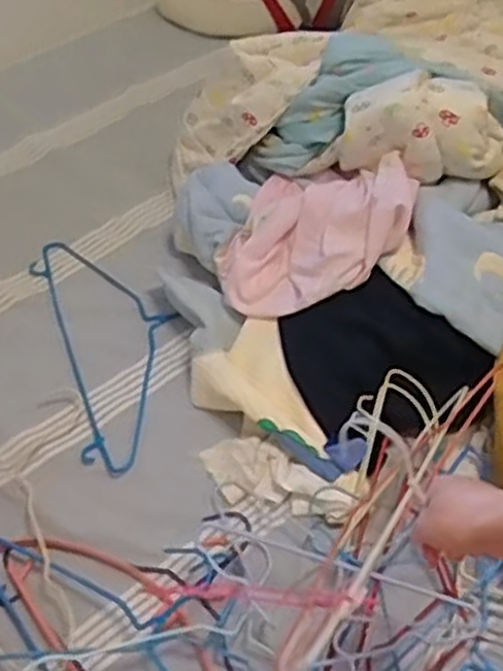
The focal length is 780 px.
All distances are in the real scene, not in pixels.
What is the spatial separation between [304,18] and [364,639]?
1.016m

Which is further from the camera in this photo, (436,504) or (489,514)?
(436,504)

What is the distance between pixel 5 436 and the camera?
3.121 feet

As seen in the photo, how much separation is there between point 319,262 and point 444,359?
0.189 meters

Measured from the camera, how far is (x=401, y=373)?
93.1 centimetres

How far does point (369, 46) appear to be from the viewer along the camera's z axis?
1008 mm

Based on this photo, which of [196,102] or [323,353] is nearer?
[323,353]

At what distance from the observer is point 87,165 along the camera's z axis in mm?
1199

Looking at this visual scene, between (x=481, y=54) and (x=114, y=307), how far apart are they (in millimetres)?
709

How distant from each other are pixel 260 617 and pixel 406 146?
0.564m

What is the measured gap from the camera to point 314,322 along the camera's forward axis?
3.077 feet

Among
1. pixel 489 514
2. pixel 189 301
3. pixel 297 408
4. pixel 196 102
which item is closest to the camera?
pixel 489 514

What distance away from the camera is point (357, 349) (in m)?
0.935

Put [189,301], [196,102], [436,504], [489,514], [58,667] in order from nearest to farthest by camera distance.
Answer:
[489,514] → [436,504] → [58,667] → [189,301] → [196,102]

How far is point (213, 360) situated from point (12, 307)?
0.887 ft

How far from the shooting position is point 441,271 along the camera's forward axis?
926mm

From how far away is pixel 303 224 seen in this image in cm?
98.0

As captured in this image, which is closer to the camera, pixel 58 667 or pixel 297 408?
pixel 58 667

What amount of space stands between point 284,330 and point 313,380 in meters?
0.073

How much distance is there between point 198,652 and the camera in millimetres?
831

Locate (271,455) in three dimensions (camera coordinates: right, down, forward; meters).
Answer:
(0.025, 0.133, 0.921)

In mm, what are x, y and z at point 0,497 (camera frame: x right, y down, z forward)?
(-273, 173, 923)

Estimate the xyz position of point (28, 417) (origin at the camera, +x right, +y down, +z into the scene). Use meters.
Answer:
(-0.258, 0.092, 0.965)
